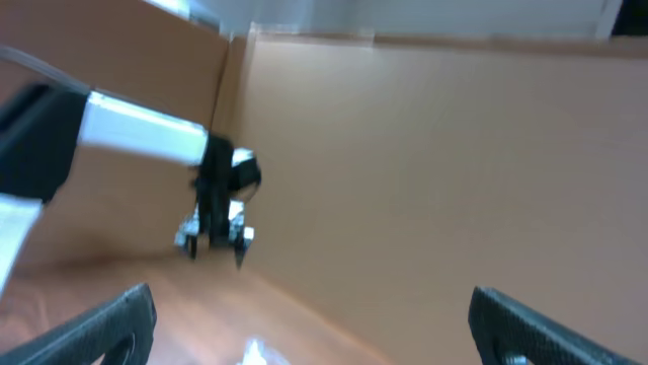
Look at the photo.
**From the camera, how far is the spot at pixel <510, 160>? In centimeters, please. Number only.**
66.4

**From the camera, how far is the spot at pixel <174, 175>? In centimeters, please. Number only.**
106.8

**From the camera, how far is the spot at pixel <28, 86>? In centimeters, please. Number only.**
35.7

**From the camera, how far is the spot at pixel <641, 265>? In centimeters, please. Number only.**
54.6

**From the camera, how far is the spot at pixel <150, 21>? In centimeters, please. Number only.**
90.7

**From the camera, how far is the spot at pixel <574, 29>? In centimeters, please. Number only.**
206.5

